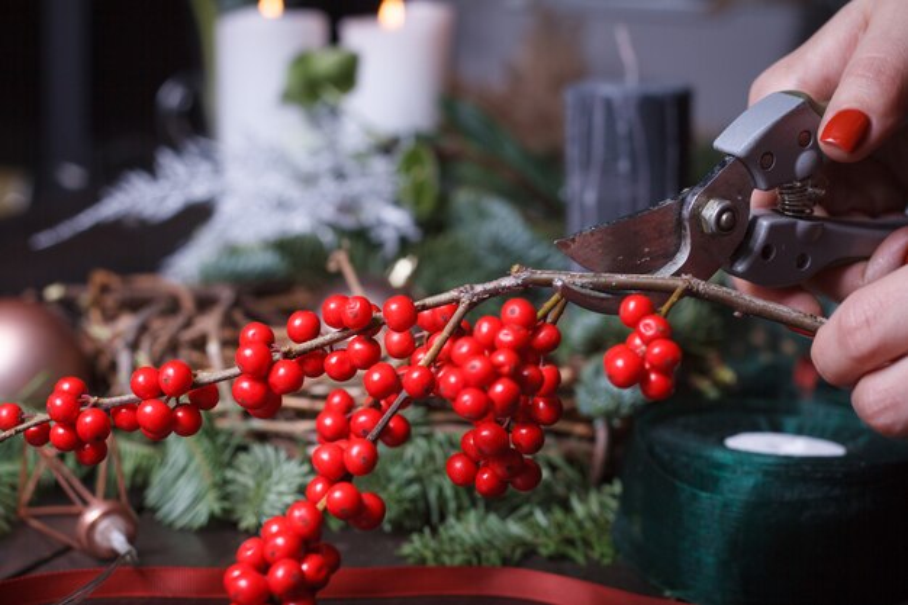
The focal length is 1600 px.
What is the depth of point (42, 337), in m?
0.74
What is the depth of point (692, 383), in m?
0.74
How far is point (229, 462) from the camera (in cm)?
70.7
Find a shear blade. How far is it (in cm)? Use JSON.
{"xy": [630, 241], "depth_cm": 56.8}
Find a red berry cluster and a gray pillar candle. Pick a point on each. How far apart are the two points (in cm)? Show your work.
Red berry cluster: at (501, 396), depth ~ 50.4 cm
Gray pillar candle: at (624, 148), depth ~ 83.6 cm
Gap across the image ~ 13.3 cm
Depth gap = 83.6 - 50.4 = 33.2 cm
Total distance = sqrt(gap across the image**2 + depth gap**2) = sqrt(13.3**2 + 33.2**2) = 35.8 cm
